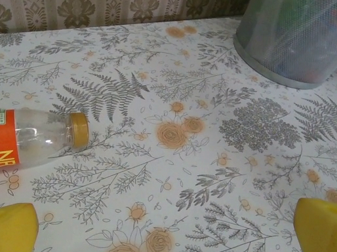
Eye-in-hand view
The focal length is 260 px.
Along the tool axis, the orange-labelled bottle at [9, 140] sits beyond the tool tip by 0.140 m.
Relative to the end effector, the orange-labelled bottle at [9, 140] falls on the left.
